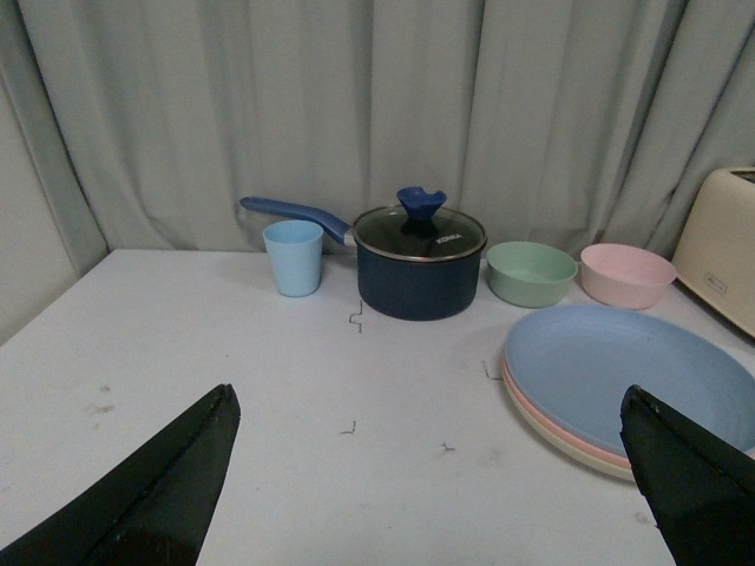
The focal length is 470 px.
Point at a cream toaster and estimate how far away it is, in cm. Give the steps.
Position in the image: (714, 256)
Opposite edges: (713, 172), (713, 307)
Apparent span = 307 - 172 = 135 px
True span ≈ 17.7 cm
Distance = focal length * true span / apparent span = 470 * 17.7 / 135 = 61.6 cm
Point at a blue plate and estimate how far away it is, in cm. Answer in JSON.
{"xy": [575, 359], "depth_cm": 50.8}
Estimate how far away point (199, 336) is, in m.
0.550
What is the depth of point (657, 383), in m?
0.477
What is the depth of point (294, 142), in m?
0.610
